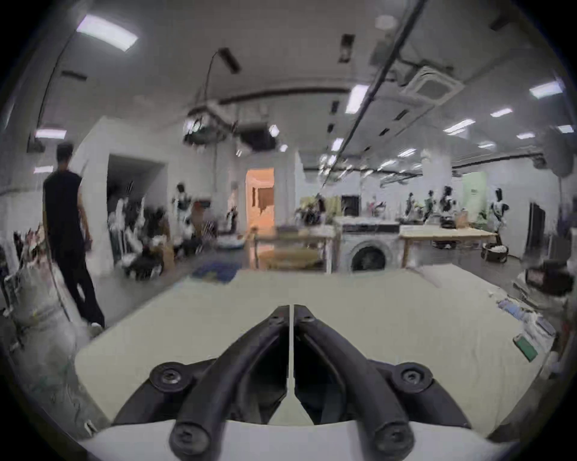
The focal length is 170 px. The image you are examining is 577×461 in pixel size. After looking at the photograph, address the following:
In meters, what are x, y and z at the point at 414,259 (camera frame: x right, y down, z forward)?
(2.517, 0.571, 2.819)

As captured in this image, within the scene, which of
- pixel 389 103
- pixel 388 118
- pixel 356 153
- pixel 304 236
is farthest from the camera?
pixel 356 153

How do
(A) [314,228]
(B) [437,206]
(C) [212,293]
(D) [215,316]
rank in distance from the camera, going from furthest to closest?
(B) [437,206], (A) [314,228], (C) [212,293], (D) [215,316]

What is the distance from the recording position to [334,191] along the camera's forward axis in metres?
7.827

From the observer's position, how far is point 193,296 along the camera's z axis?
0.736m

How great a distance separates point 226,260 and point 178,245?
3.839 ft

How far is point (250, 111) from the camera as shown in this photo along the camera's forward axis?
606.7 centimetres

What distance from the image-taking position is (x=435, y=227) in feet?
5.780

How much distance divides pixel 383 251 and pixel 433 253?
283.4 centimetres

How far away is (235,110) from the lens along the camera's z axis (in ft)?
16.679

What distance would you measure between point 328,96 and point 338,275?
6.839 meters

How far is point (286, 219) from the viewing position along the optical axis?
6.468 metres

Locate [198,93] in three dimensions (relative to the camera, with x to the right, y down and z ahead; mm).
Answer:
(-2867, -4360, 3742)

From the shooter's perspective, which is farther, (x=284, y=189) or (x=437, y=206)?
(x=284, y=189)

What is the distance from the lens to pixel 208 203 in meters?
5.292

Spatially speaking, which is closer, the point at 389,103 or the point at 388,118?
the point at 389,103

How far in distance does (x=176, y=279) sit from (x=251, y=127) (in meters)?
4.628

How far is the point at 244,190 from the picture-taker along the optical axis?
645.4cm

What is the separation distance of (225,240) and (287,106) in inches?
235.59

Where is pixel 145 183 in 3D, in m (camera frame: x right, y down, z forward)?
(-4.361, -1.455, 3.901)

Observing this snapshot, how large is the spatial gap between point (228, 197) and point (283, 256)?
4.736 metres

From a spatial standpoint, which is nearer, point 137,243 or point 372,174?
point 137,243

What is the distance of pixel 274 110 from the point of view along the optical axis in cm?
615.9
